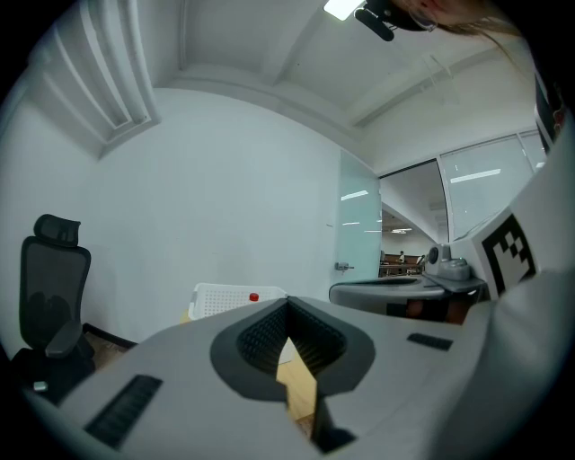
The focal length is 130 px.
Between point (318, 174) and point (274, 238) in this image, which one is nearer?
point (274, 238)

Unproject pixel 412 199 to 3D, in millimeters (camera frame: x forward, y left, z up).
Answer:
(3072, -3643, 924)

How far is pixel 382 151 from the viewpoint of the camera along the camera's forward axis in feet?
5.859

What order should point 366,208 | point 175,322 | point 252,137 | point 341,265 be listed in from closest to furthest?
point 175,322 < point 252,137 < point 341,265 < point 366,208

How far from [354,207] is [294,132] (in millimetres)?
1088

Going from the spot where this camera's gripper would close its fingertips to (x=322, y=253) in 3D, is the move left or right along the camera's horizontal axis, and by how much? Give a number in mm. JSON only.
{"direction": "right", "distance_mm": 341}

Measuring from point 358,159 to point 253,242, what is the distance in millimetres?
1770

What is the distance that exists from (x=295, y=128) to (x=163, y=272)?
70.74 inches

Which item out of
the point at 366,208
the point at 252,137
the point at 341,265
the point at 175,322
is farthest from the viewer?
the point at 366,208

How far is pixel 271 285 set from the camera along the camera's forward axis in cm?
110.4

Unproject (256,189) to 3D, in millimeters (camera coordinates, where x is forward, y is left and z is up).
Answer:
(1078, 257, 343)

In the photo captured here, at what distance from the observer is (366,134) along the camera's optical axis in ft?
6.666

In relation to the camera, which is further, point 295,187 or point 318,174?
point 318,174

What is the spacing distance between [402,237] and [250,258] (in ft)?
19.885

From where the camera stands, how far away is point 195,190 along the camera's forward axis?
2.869 feet

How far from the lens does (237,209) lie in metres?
1.010

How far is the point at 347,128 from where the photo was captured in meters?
1.874

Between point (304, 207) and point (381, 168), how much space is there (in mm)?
1640

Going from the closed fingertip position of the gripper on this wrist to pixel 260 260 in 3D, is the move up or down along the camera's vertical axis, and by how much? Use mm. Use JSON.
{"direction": "down", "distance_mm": 194}

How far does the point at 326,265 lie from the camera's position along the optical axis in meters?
1.362

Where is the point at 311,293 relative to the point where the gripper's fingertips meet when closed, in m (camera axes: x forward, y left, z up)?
(1.163, -0.227, -0.574)

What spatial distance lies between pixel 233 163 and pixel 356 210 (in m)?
1.416

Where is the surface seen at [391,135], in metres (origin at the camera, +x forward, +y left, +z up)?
(1.616, -1.687, 1.559)

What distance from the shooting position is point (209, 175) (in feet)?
3.016

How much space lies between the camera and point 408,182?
2.887 metres

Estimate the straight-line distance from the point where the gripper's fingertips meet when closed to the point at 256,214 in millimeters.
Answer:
1014

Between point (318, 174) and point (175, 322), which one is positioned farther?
point (318, 174)
